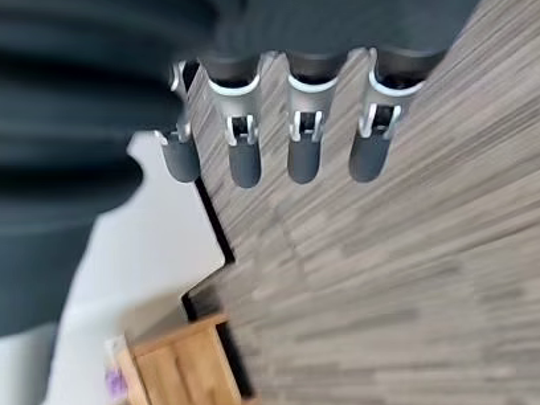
1. What's the depth of the spot at pixel [240, 358] in this frame?
A) 42.5 centimeters
B) 24.1 centimeters
C) 132.6 centimeters
D) 75.1 centimeters
C)
2. Which has the larger depth value, the spot at pixel [217, 253] or the spot at pixel [84, 228]?
A) the spot at pixel [84, 228]
B) the spot at pixel [217, 253]
B)
3. dist the spot at pixel [240, 358] to the spot at pixel [454, 154]?
A) 94.3 centimeters
B) 55.7 centimeters
A)
